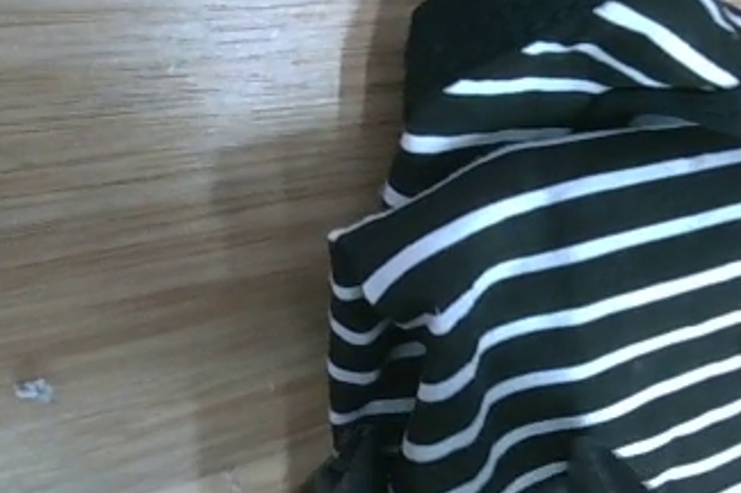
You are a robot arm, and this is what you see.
Should someone behind the camera, looking the same way, grab the striped cloth at <630, 268> with their right or left hand if they want to reach across their body?
Answer: left
Suppose a check flags an error unless the small white scrap at <33, 389> sits right of the gripper from the camera's view. Would the check pass?
Answer: no
